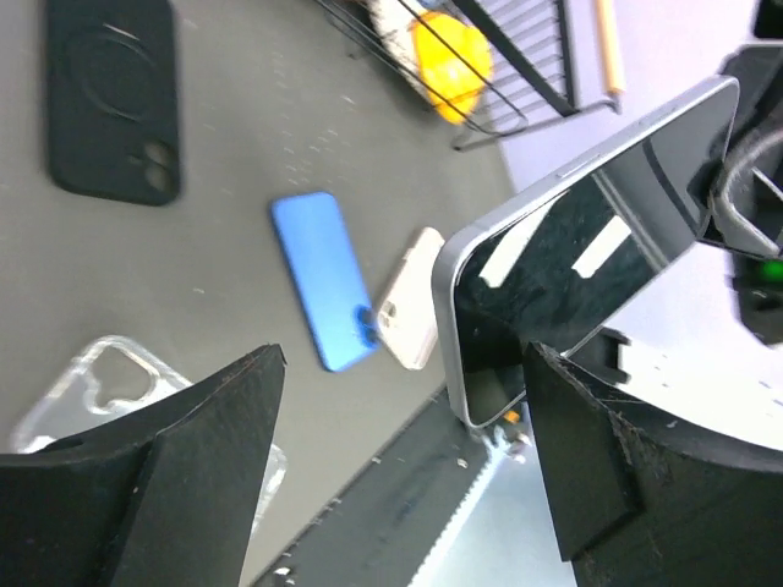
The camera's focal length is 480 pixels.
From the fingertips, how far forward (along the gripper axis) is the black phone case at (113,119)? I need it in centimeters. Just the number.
18.1

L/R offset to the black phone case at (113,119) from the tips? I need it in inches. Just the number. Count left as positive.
6.9

